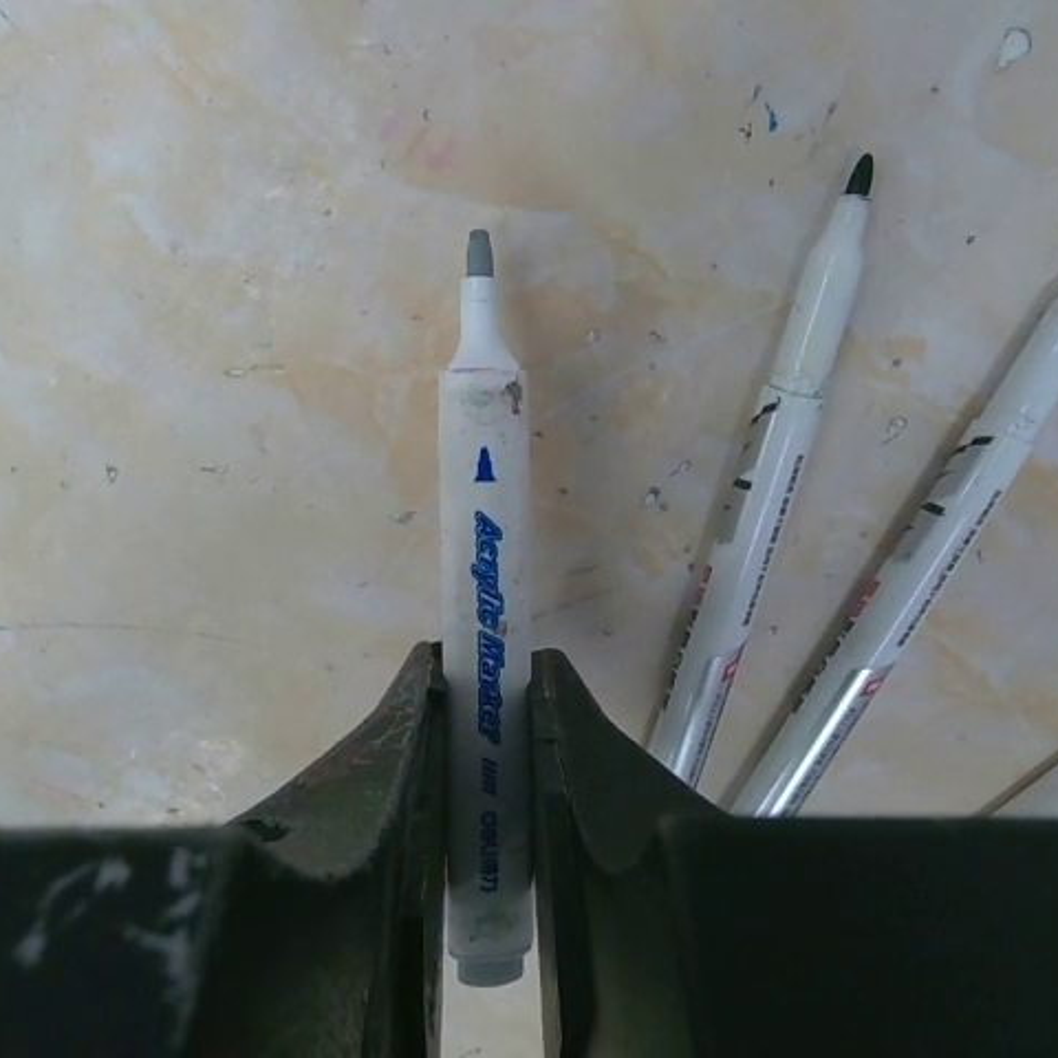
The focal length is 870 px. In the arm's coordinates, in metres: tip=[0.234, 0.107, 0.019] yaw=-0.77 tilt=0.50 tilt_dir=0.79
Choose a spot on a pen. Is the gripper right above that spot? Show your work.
Pen: at (995, 446)
Spot straight below the gripper: (500, 653)
Gap right in the image ≈ 0.078 m
Gap up in the image ≈ 0.038 m
Image right, in the arm's axes = (cos(yaw), sin(yaw)) = (cos(-0.77), sin(-0.77)) = (0.718, -0.696)
Image up, in the arm's axes = (-sin(yaw), cos(yaw)) = (0.696, 0.718)
Move = gap right × image right + gap up × image up = 0.078 × (0.718, -0.696) + 0.038 × (0.696, 0.718) = (0.082, -0.027) m
Target = tip + move = (0.234, 0.107) + (0.082, -0.027) = (0.316, 0.080) m
Length of the move = √(0.082² + (-0.027)²) = 0.086 m
Lined up (within 0.02 m)? 0.086 ≥ 0.02, so no
